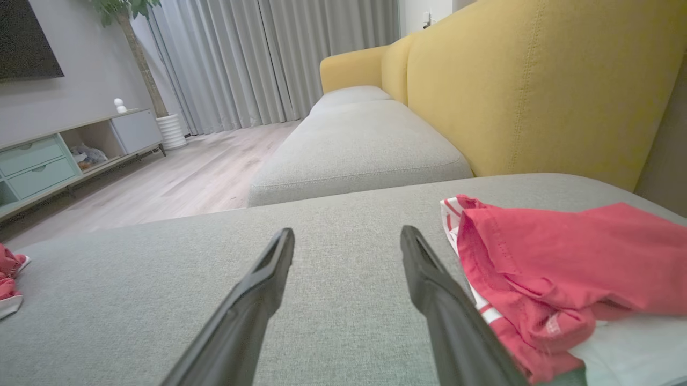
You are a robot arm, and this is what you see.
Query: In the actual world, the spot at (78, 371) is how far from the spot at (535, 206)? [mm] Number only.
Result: 482
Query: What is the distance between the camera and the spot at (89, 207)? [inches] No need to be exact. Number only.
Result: 67
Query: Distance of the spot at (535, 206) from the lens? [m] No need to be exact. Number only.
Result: 0.32
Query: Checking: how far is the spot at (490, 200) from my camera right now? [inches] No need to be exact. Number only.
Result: 13
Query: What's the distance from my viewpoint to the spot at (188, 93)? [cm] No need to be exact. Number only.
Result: 339
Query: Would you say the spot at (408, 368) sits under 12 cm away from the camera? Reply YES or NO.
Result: NO
